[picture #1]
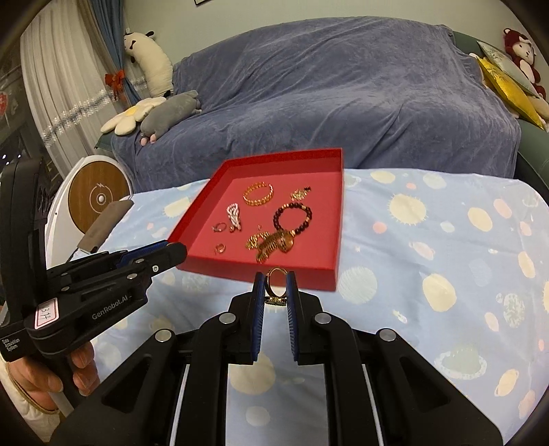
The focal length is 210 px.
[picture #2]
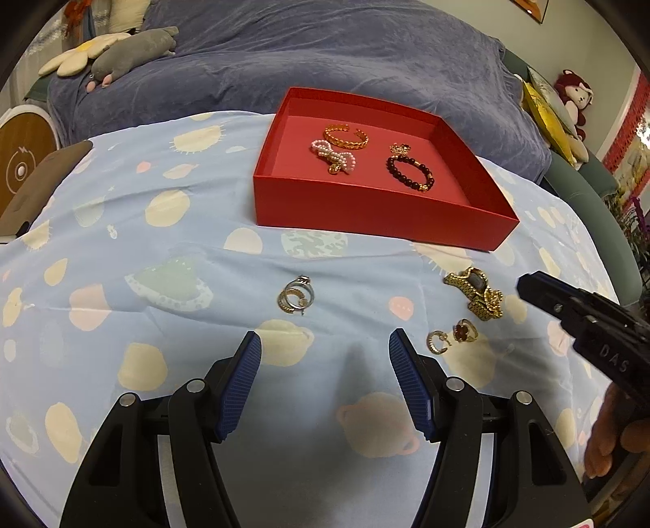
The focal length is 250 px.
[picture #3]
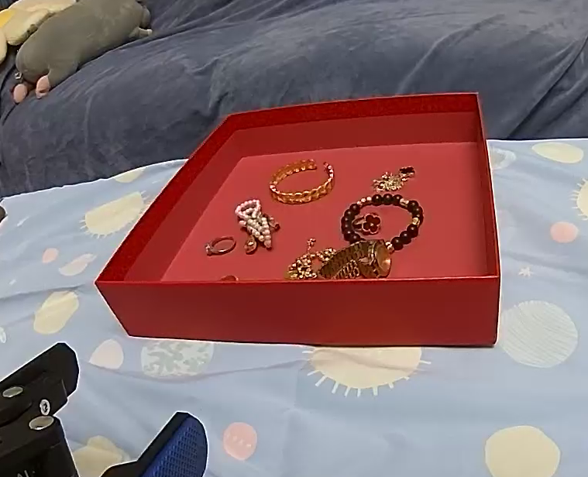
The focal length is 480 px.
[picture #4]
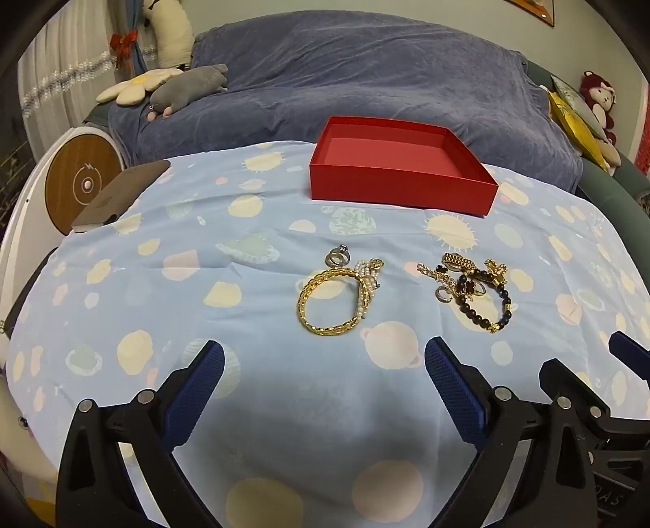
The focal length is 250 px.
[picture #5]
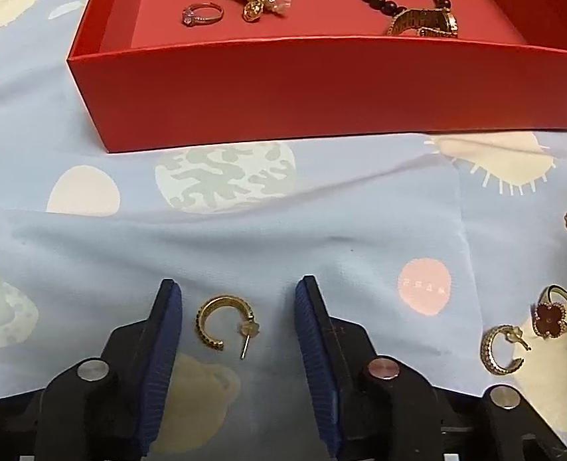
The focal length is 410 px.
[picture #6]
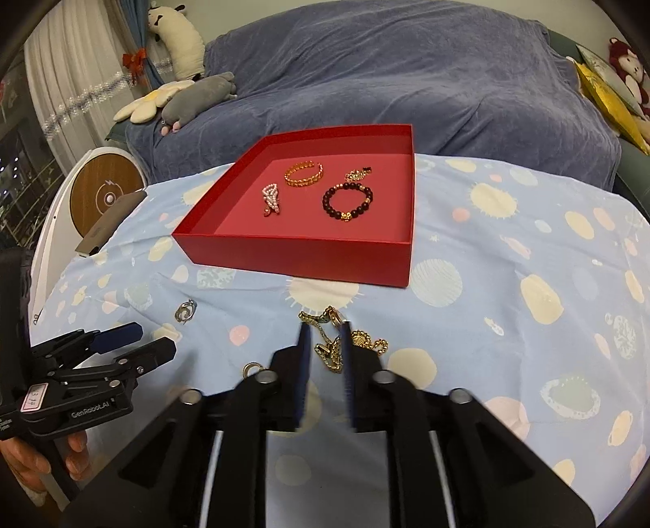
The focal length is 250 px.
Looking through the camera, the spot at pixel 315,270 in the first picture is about 19 cm away.
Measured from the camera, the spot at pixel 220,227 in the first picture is 35 cm away.
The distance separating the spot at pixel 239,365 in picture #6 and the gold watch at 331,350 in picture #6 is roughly 7 cm.
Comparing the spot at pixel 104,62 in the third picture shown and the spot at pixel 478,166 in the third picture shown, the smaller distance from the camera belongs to the spot at pixel 478,166 in the third picture shown.
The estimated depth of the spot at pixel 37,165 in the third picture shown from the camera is 108 cm.
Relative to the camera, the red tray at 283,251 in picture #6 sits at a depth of 20 cm.
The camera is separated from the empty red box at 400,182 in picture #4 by 27 cm.
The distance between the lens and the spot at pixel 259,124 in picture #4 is 76 cm.
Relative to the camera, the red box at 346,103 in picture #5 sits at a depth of 14 cm.
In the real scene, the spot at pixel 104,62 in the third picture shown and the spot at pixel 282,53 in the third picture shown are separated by 54 cm, point to point.
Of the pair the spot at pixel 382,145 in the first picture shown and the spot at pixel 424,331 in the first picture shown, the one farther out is the spot at pixel 382,145 in the first picture shown.
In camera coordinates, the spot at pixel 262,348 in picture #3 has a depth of 27 cm.
